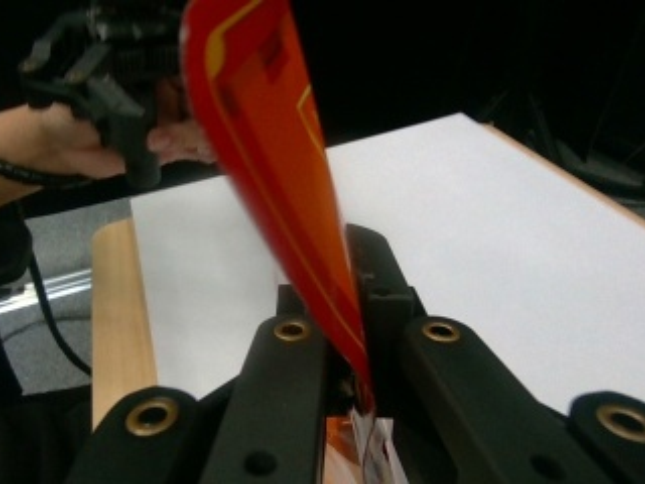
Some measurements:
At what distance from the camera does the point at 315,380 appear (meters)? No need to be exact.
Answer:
0.06 m
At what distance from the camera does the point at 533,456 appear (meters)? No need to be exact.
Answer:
0.05 m
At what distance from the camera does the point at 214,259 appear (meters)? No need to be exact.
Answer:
0.46 m
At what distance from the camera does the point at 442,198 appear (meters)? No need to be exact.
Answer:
0.52 m
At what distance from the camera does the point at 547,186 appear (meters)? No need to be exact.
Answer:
0.53 m
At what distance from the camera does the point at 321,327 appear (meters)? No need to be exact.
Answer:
0.07 m
